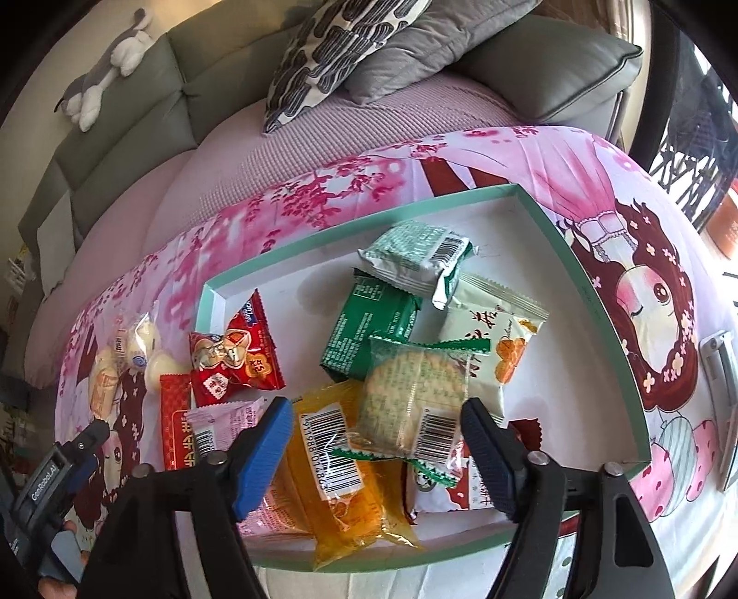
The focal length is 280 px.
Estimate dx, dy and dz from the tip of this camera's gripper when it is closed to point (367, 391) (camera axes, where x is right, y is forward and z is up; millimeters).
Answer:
(-5, 11, 3)

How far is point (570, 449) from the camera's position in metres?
0.135

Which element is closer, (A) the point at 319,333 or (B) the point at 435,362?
(B) the point at 435,362

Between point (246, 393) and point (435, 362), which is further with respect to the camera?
point (246, 393)

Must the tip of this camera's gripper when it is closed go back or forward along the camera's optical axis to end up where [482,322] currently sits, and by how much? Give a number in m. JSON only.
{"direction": "forward", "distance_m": 0.036}

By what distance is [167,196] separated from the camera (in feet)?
1.469

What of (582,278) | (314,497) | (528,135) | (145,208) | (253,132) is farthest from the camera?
(145,208)

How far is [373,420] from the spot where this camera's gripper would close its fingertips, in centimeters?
1.1

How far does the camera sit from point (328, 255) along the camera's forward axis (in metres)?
0.232

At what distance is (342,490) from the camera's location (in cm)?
12.4

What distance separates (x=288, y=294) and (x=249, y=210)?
156 millimetres

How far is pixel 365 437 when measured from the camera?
5.24 inches

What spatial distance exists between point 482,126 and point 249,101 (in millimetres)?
697

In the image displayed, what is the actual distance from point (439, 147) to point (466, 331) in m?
0.234

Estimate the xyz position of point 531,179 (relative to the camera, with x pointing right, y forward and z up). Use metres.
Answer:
(0.160, 0.230, 0.149)

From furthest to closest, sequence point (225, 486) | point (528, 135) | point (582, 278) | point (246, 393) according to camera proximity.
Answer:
point (528, 135), point (246, 393), point (582, 278), point (225, 486)

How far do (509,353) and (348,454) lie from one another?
0.348ft

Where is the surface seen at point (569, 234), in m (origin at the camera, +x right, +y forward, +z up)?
(0.171, 0.197, 0.080)

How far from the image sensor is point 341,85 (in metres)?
0.358

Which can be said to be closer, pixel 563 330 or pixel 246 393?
pixel 563 330

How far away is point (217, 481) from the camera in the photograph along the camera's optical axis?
61 millimetres

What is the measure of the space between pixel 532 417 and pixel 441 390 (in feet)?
0.245

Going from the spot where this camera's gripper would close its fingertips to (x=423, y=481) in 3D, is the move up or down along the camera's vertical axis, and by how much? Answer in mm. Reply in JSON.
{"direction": "down", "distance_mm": 44}

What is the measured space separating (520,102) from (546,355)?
15.58 inches

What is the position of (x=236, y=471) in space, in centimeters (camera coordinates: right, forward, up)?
(-4.0, 6.7, -4.2)

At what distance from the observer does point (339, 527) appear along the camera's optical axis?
113 millimetres

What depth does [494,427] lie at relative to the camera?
0.085 meters
